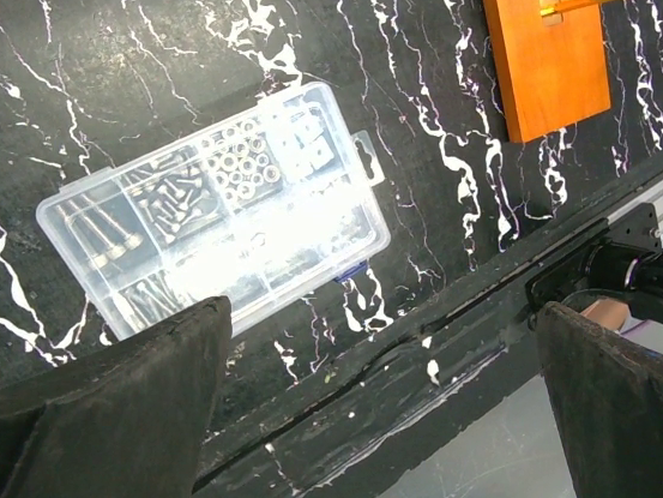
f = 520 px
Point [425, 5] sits forty-two centimetres from the camera.
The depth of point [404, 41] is forty-two centimetres.
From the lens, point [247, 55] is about thirty-eight centimetres away.
